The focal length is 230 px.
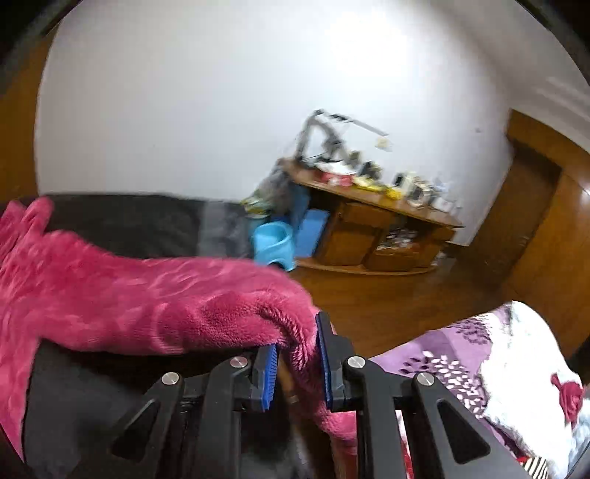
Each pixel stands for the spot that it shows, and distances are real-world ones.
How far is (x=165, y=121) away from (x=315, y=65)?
990 millimetres

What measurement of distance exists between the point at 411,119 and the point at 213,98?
1.46 meters

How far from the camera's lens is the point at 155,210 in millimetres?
378

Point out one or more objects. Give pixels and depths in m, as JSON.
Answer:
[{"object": "sleeve cuff", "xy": [295, 332], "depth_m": 0.092}]

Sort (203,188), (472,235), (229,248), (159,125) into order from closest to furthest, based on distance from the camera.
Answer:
(229,248)
(159,125)
(203,188)
(472,235)

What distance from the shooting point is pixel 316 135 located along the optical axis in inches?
53.64

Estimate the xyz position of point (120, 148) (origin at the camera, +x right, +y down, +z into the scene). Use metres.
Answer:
(-1.152, -0.679, 0.991)

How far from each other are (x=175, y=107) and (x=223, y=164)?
0.51 meters

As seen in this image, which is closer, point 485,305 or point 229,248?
point 229,248

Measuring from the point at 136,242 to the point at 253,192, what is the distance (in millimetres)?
1266

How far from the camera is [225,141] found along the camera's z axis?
1.23 meters

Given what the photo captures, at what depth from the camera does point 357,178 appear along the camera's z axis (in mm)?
1396

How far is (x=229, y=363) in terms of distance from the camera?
2.90 inches

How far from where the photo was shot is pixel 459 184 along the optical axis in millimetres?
1946

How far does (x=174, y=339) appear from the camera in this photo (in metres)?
0.10

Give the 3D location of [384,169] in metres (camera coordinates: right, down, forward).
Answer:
(0.673, -0.680, 1.643)

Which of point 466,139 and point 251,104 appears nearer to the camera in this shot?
point 251,104

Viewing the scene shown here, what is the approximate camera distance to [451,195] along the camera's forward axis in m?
1.87
